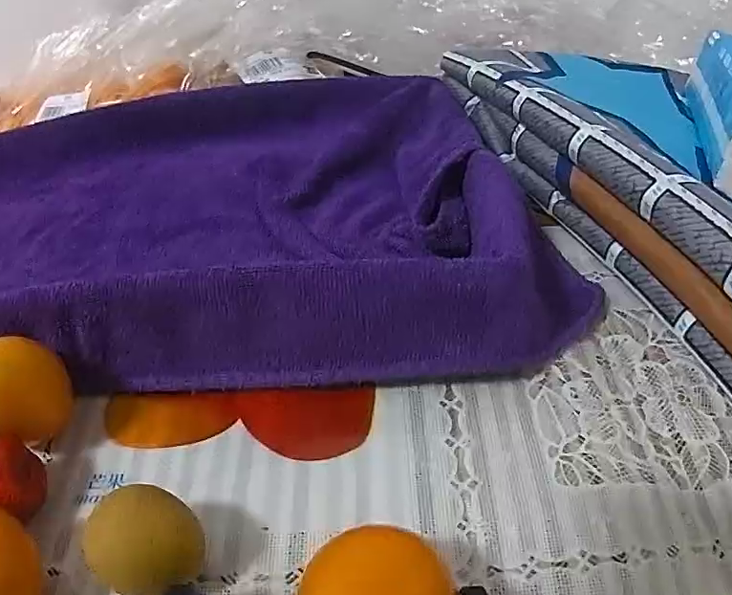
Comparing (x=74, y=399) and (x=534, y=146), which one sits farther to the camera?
(x=534, y=146)

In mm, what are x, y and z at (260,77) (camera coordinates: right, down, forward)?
(-65, -147, 364)

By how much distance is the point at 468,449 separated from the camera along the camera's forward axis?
153 millimetres

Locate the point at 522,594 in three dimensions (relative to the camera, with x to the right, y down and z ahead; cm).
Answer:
(3.7, 6.5, 11.7)

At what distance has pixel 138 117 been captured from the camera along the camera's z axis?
32.7 cm

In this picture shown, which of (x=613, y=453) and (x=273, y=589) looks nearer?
(x=273, y=589)

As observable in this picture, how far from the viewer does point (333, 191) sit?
262mm

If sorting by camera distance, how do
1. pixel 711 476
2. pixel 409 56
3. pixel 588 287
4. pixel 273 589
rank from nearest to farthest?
1. pixel 273 589
2. pixel 711 476
3. pixel 588 287
4. pixel 409 56

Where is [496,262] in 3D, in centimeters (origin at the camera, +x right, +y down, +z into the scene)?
(3.6, -1.1, 16.0)

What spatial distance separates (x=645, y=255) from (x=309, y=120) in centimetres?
19.9

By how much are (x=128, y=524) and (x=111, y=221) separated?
0.618 feet

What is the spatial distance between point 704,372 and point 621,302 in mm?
42

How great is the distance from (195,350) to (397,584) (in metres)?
0.10

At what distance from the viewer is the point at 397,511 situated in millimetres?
137

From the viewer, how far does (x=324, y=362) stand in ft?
0.54

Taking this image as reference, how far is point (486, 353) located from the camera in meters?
0.17

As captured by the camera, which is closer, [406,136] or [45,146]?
[406,136]

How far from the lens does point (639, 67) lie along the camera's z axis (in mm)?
343

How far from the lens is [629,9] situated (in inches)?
16.85

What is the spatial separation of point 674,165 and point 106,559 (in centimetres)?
22.6

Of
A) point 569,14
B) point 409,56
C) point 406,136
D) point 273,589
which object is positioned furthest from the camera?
point 569,14

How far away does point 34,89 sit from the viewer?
0.41 metres

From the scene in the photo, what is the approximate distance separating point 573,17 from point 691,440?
1.231 ft
